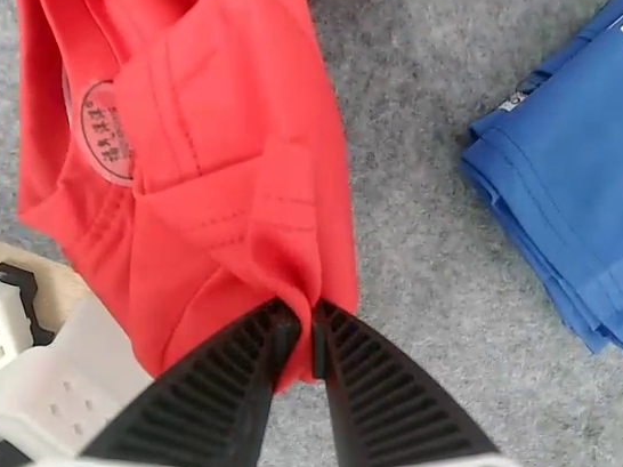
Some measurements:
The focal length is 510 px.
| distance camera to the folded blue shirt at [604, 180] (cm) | 21 |
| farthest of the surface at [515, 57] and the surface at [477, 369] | surface at [477, 369] |
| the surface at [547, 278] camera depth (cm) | 23 |
